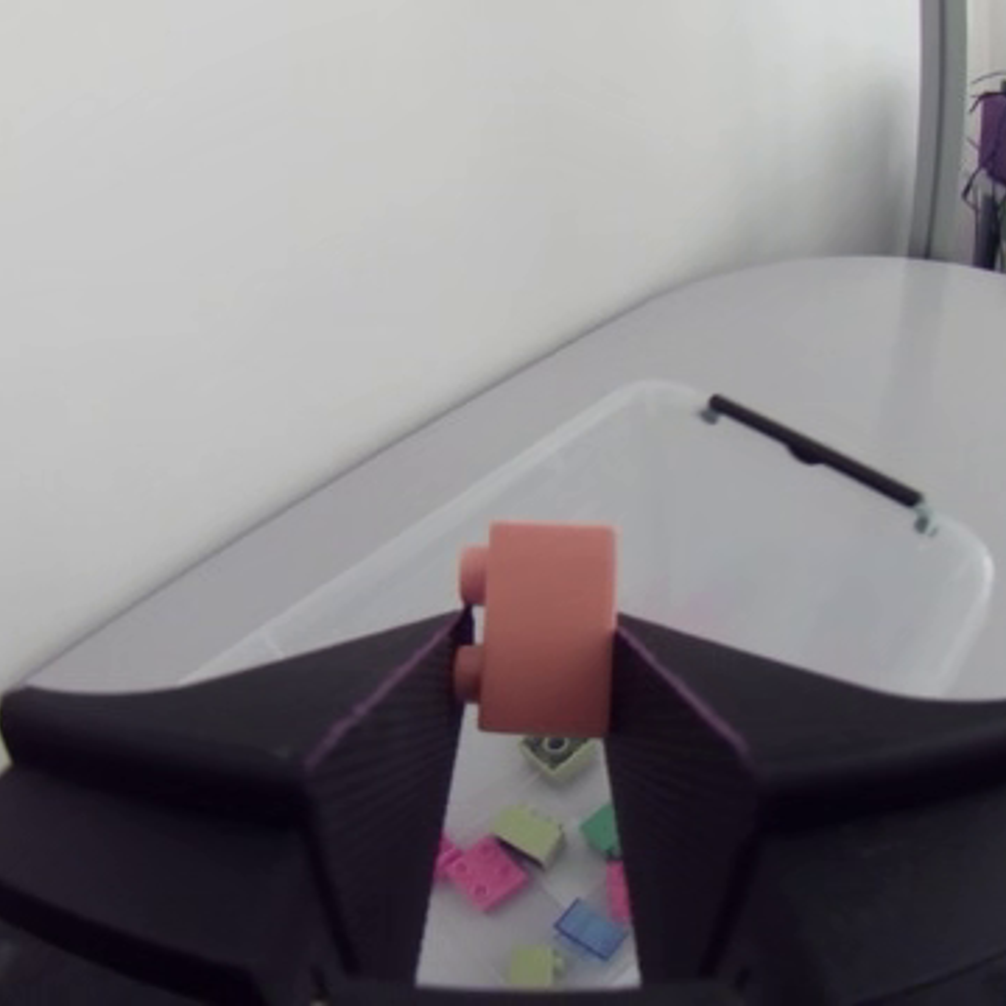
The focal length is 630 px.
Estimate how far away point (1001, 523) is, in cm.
39.5
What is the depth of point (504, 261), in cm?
60.0
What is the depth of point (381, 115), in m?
0.455
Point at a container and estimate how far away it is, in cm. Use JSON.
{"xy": [864, 560], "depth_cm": 24.0}
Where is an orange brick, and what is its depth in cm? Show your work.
Position in the image: (543, 630)
Opposite edges: (530, 736), (543, 524)
Size in pixels = √((543 − 530)² + (736 − 524)²) = 212 px
Actual size ≈ 3.4 cm
Distance = focal length × actual size / size in pixels = 630 × 3.4 / 212 = 10.1 cm
